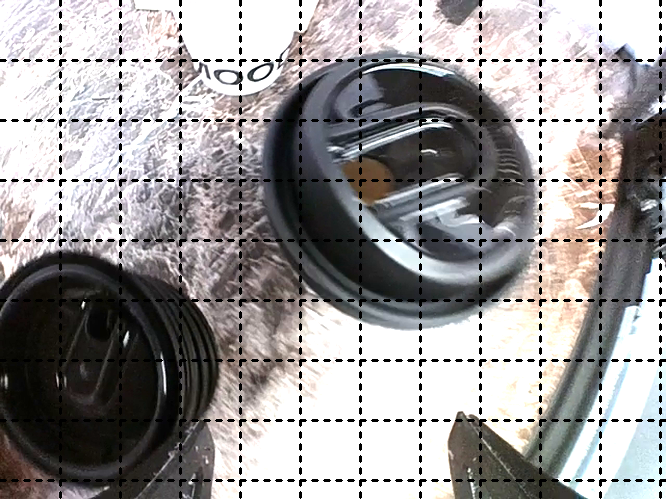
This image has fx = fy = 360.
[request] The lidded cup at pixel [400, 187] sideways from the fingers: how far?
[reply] Right: 0.6 in
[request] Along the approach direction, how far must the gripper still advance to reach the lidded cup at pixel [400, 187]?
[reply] 0.8 in
